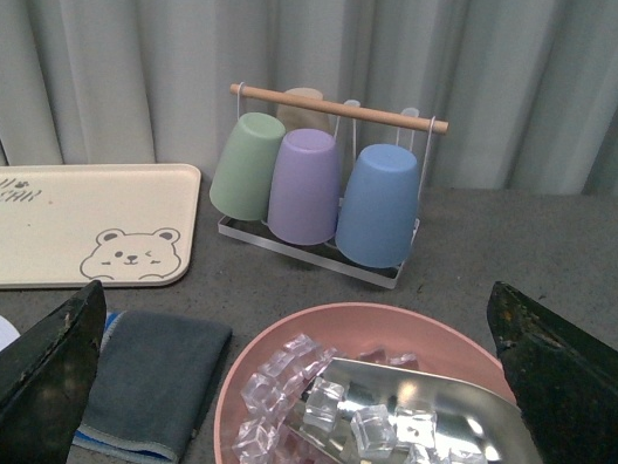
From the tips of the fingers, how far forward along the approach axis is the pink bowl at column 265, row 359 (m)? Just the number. 0.149
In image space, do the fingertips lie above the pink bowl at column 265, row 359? yes
